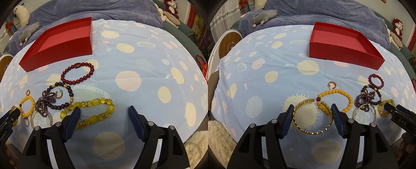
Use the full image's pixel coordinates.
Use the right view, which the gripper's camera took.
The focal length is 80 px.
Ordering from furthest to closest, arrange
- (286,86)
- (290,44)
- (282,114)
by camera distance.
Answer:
(290,44)
(286,86)
(282,114)

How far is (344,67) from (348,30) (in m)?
0.268

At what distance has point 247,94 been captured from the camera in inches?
5.40

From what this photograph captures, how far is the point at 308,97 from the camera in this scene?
0.147 m

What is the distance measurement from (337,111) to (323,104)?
0.137ft

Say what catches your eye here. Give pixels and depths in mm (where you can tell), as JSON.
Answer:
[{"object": "grey plush", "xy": [264, 16]}, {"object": "sheet", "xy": [260, 80], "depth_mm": 160}, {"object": "amber bracelet", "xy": [336, 99]}, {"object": "small gold hoop", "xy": [332, 85]}, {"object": "thin ring bangle", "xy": [365, 114]}, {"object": "blue blanket", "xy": [325, 10]}]

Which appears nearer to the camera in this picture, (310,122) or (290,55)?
(310,122)

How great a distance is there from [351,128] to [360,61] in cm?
19.8

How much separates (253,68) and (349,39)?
41.8cm

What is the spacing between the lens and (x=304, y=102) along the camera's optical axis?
0.438ft

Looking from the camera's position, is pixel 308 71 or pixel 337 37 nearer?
pixel 308 71

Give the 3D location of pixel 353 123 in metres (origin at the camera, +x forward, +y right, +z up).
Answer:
(0.068, 0.043, -0.040)

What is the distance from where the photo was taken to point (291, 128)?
0.113 metres

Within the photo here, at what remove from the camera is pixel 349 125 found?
67 mm

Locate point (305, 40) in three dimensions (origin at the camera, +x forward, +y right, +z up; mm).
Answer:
(265, -25, 163)

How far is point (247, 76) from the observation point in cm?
16.4

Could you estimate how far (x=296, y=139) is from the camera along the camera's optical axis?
10.4cm

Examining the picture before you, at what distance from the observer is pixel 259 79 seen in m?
0.162
